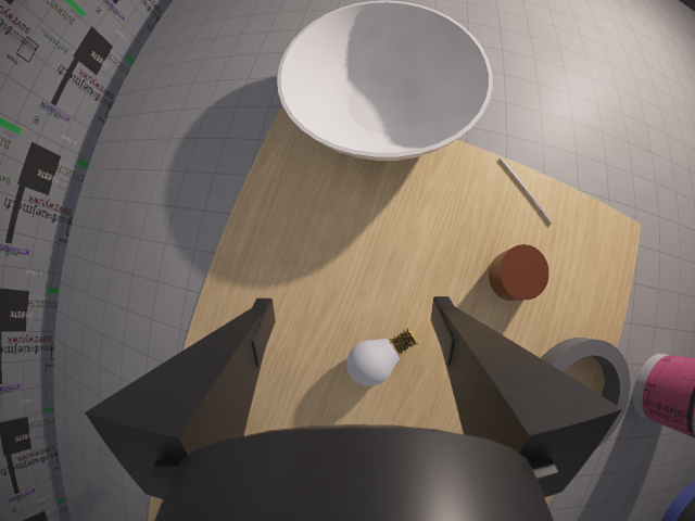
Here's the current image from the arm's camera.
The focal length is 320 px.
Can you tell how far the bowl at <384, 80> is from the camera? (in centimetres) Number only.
27.0
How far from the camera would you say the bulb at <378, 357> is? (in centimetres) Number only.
21.2
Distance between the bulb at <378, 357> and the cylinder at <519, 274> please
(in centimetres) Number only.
11.6
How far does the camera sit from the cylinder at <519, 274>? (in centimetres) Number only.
20.9
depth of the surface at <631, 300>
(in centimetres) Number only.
21.9
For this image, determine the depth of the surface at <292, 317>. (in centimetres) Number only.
25.5
